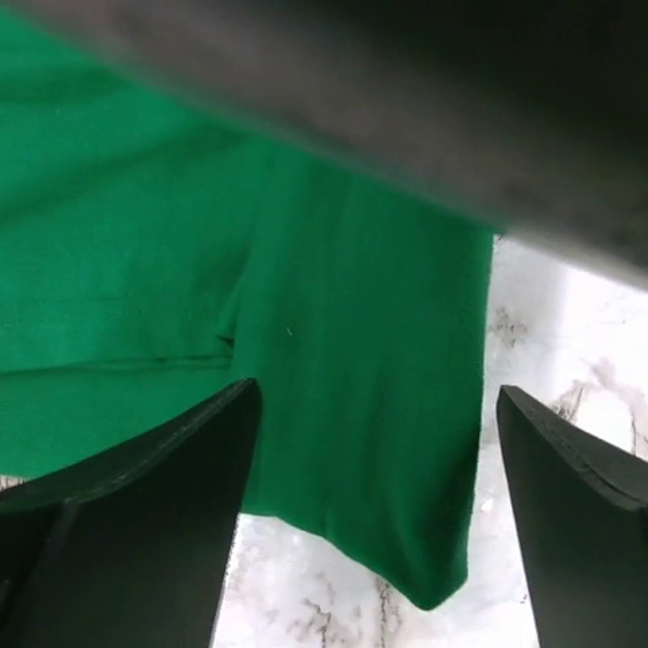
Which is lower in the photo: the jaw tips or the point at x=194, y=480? The point at x=194, y=480
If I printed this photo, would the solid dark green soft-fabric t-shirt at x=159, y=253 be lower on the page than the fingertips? No
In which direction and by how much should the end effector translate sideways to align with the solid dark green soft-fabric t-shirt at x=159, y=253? Left: 0.07 m
